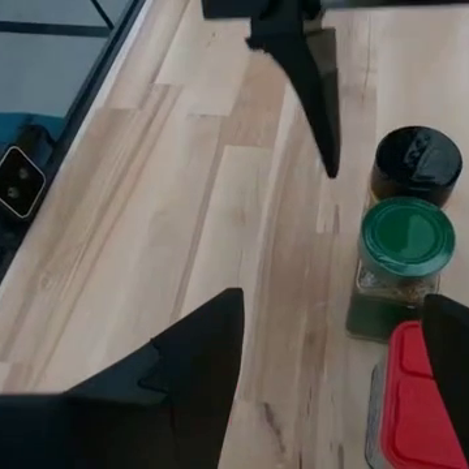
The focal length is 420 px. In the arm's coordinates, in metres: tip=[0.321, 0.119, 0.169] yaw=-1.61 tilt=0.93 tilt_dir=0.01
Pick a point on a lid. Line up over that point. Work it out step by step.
Lid: at (405, 227)
Going straight down, the gripper lands at: (331, 422)
Gap right in the picture ~ 0.037 m
Gap up in the picture ~ 0.071 m
Picture right, in the arm's axes = (cos(yaw), sin(yaw)) = (cos(-1.61), sin(-1.61)) = (-0.039, -0.999)
Picture up, in the arm's axes = (-sin(yaw), cos(yaw)) = (0.999, -0.039)
Move = gap right * picture right + gap up * picture up = 0.037 * (-0.039, -0.999) + 0.071 * (0.999, -0.039) = (0.069, -0.040) m
New position = tip + move = (0.321, 0.119) + (0.069, -0.040) = (0.390, 0.079) m
Length of the move = sqrt(0.069**2 + (-0.040)**2) = 0.080 m
Lined up already (within 0.02 m)? 0.080 >= 0.02, so no
